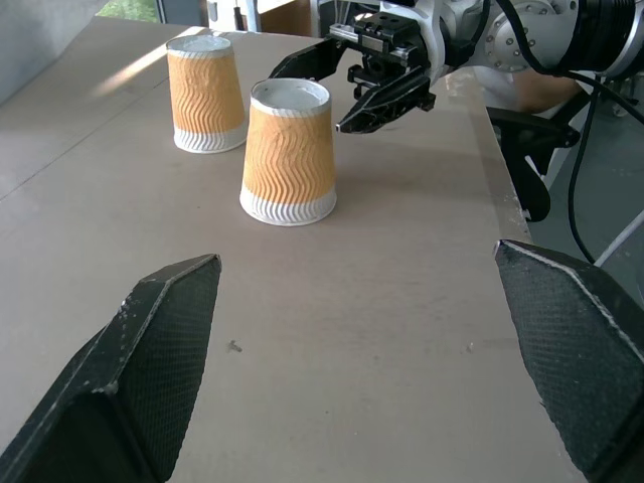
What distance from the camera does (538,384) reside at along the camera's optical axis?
3.20 inches

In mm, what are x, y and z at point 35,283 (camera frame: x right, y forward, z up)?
(-184, 251, -26)

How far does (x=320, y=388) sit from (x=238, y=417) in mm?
43

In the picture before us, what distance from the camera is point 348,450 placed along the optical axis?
0.18m

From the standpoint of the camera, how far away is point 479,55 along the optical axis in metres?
0.32

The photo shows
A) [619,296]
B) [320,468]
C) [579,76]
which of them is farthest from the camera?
[579,76]

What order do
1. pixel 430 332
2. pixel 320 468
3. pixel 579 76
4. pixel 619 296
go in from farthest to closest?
pixel 579 76 > pixel 430 332 > pixel 320 468 > pixel 619 296

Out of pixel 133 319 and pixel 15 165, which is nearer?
pixel 133 319

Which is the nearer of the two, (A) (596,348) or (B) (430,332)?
(A) (596,348)

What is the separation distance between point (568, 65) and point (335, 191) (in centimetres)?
20.9

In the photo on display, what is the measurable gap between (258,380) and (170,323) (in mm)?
150

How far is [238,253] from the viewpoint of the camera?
0.28 m

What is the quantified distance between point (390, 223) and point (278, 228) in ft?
0.29

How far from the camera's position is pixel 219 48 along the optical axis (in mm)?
327

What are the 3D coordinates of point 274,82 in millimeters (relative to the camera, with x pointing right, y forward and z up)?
(-35, 278, 114)

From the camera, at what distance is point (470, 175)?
0.37 m

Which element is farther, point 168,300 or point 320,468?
point 320,468

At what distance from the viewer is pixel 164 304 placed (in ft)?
0.23

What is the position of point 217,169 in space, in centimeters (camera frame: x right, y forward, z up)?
(-9.5, 35.7, 6.6)

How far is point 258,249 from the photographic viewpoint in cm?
28.5

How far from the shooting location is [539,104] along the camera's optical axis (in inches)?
34.51

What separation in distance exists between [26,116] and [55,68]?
0.435 feet

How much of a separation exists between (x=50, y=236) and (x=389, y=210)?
0.835 ft
